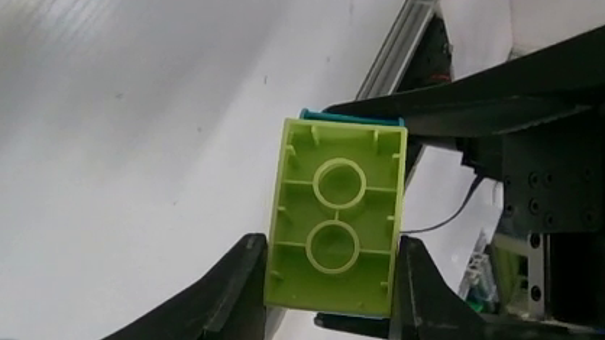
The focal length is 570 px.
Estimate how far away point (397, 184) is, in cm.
14.4
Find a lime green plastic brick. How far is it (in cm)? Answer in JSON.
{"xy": [340, 170], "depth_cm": 14.4}
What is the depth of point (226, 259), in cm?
12.5
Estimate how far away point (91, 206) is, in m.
0.283
